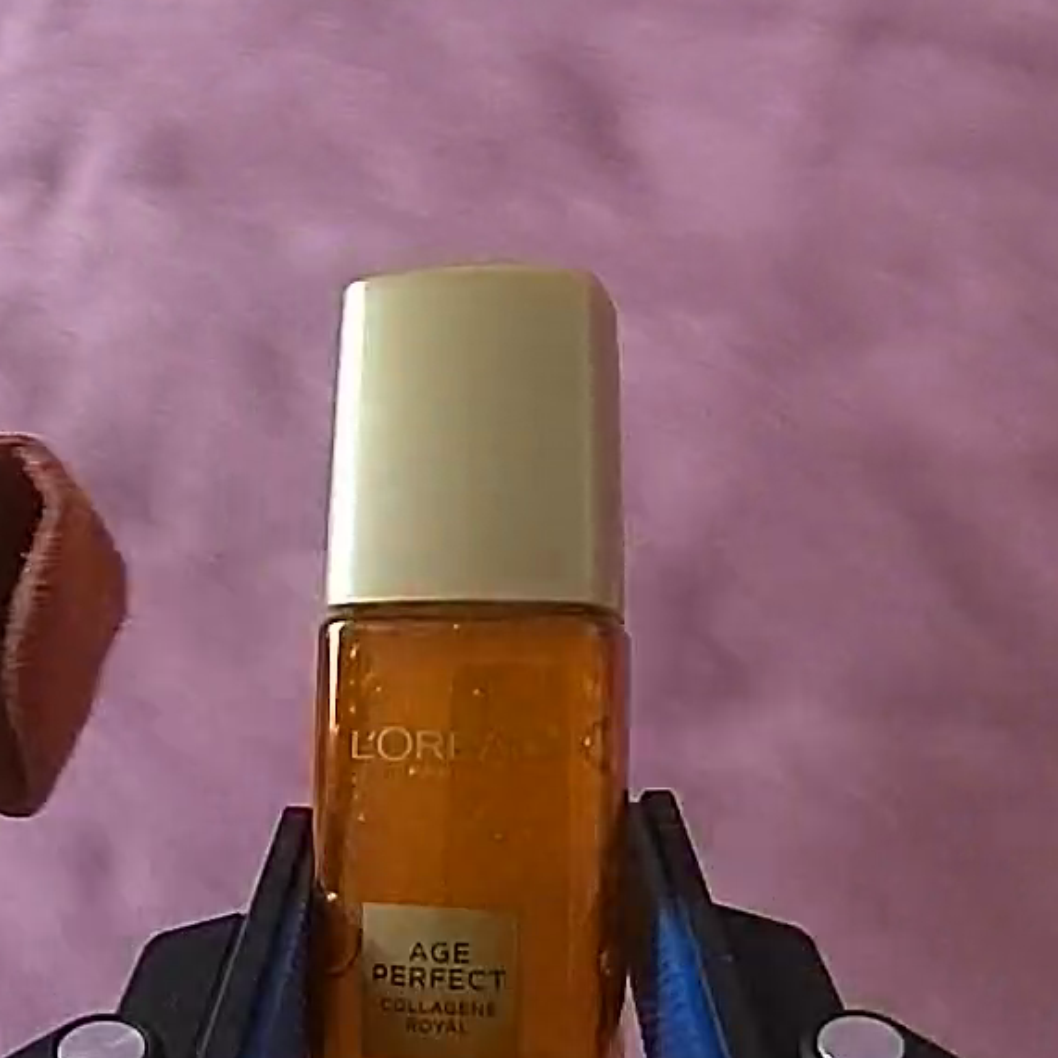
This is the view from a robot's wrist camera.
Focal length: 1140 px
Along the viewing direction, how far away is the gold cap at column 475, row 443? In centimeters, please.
The gold cap at column 475, row 443 sits about 10.9 cm away.

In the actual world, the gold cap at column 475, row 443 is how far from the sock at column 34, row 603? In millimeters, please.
Looks like 57 mm.

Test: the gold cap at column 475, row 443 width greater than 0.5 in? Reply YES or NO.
YES

